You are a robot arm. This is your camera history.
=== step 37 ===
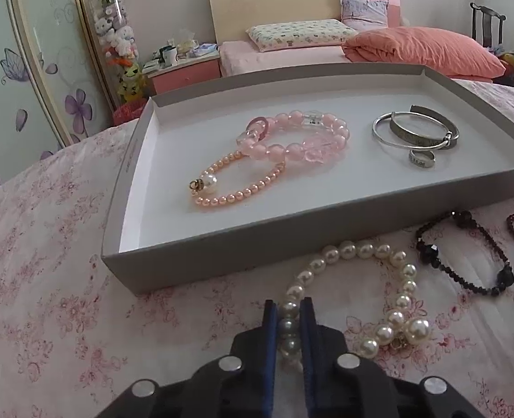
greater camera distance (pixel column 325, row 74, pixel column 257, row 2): Pixel column 257, row 2
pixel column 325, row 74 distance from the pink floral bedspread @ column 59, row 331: 323 millimetres
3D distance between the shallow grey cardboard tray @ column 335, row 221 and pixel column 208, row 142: 146 millimetres
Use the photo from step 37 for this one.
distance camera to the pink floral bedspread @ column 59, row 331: 128 millimetres
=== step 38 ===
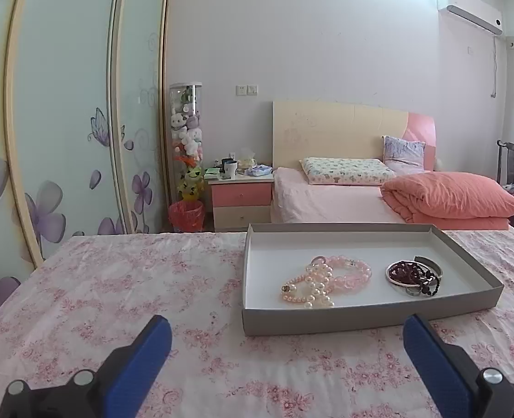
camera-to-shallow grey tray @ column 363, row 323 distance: 247 millimetres
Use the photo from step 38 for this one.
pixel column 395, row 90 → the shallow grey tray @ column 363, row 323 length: 2425 millimetres
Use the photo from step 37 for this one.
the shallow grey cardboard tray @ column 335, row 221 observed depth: 126 millimetres
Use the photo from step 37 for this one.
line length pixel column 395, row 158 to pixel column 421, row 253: 89 millimetres
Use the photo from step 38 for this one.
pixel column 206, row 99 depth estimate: 2107 millimetres
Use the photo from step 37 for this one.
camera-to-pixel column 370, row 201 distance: 120 millimetres
